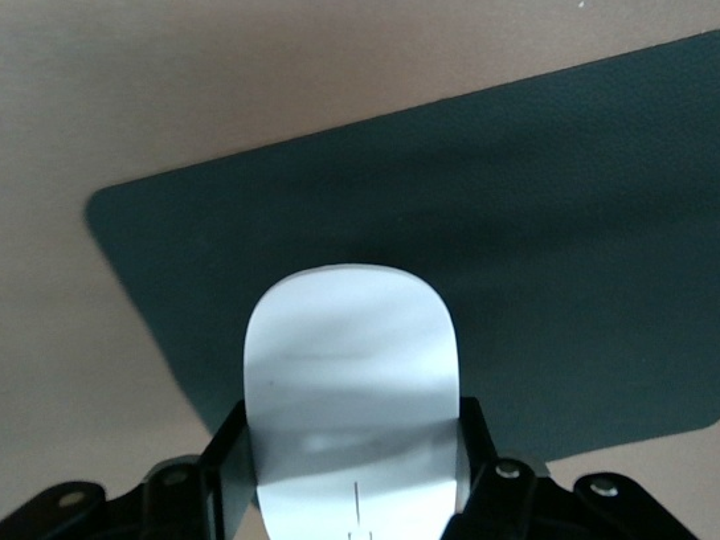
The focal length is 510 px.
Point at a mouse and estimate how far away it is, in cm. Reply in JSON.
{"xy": [352, 368], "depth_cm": 14.1}
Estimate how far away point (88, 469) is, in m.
0.211
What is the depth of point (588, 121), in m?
0.154
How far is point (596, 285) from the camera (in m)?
0.180
